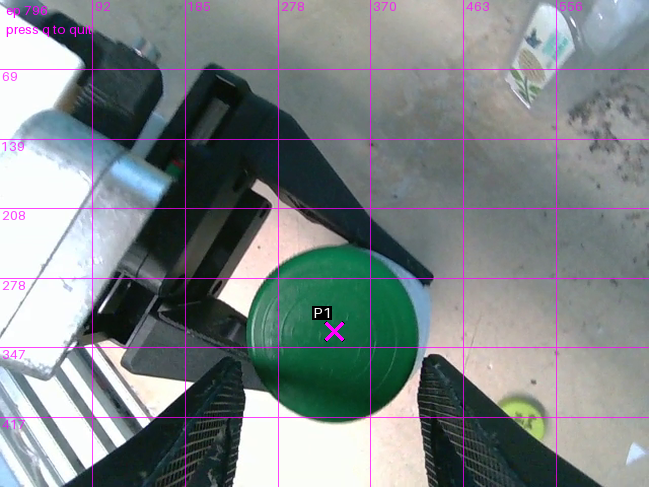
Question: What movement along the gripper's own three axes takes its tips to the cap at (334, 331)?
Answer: right by 0.1 cm, up by 1.2 cm, forward by 0.3 cm

